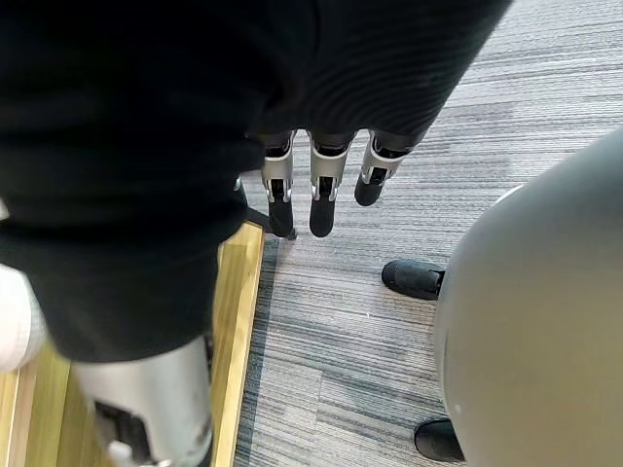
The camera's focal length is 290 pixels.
pixel (83, 301) depth (from camera): 1.9 inches
which farther pixel (466, 121) vs pixel (319, 200): pixel (466, 121)
range pixel (76, 66) to pixel (466, 121): 24.4 inches
line length pixel (474, 398) to pixel (319, 200): 4.6 inches
sensor-to-pixel (316, 448) distance: 22.3 inches
